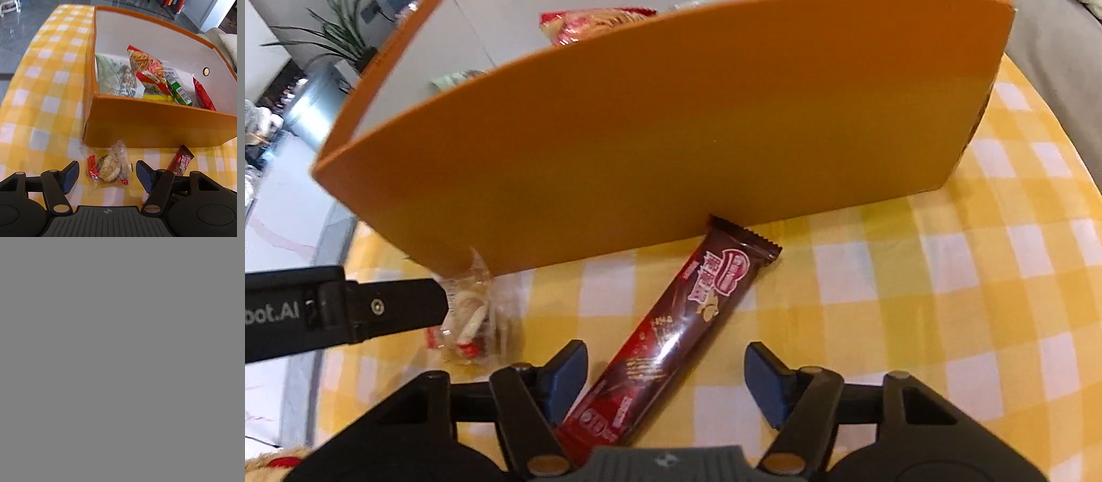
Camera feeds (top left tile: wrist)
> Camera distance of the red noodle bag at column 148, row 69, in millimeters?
Approx. 236 millimeters.
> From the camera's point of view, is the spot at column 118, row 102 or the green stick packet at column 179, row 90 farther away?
The green stick packet at column 179, row 90.
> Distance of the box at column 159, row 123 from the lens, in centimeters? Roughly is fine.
Approx. 16 centimeters.
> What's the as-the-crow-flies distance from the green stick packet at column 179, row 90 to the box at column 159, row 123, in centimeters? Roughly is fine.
Approx. 13 centimeters.
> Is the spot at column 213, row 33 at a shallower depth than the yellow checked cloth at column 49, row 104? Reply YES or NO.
NO.
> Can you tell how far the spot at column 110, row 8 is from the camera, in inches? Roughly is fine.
Approx. 9 inches.
